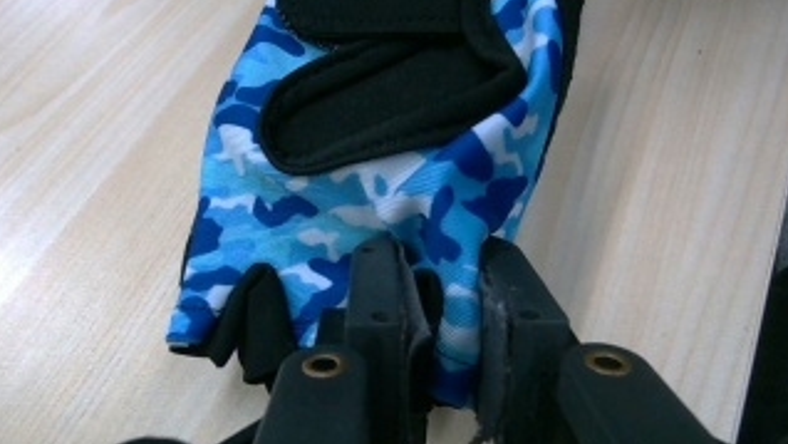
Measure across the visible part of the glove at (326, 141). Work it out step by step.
Physical size ~ 5.9 cm
Opposite edges: (215, 106), (523, 203)
Apparent size = sqrt((523 - 215)**2 + (203 - 106)**2) = 323 px
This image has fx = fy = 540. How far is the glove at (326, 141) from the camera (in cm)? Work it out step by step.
Depth = focal length * physical size / apparent size = 540 * 5.9 / 323 = 9.9 cm
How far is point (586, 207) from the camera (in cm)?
14.4
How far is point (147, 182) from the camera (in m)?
0.18
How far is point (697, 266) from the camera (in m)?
0.13
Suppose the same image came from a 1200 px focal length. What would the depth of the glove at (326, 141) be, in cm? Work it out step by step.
Depth = focal length * physical size / apparent size = 1200 * 5.9 / 323 = 21.9 cm
